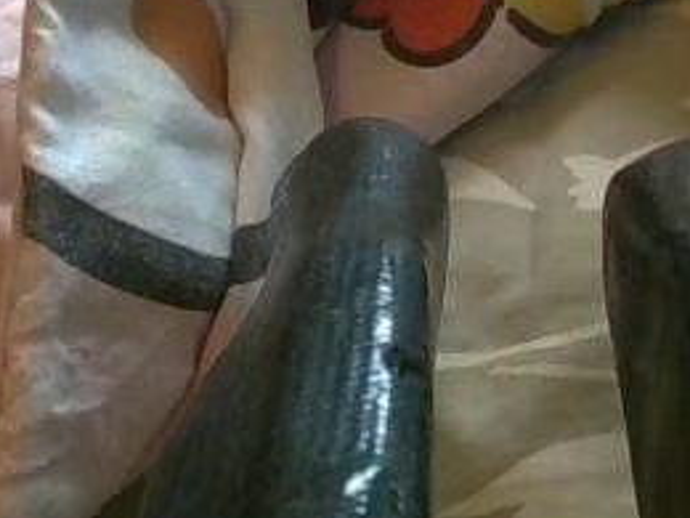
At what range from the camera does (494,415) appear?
0.23 meters

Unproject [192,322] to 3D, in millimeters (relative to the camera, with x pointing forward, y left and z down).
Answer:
(198, 27, 11)

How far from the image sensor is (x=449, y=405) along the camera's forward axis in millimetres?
236

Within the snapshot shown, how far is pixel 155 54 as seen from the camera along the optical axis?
0.657ft

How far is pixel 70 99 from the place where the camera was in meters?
0.18

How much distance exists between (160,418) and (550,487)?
0.09 meters

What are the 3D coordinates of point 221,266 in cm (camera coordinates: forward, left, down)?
(20.0, 2.3, 0.1)

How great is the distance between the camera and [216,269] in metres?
0.20

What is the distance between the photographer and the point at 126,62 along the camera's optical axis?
194 mm

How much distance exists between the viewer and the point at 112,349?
185 millimetres

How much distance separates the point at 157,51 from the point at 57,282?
0.164 ft

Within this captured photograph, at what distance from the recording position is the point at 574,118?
0.26 metres

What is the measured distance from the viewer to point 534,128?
0.26m

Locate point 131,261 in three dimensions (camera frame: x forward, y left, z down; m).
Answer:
(0.184, 0.036, 0.000)

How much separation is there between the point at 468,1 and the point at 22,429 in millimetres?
141

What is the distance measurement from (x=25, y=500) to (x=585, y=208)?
13.5 centimetres
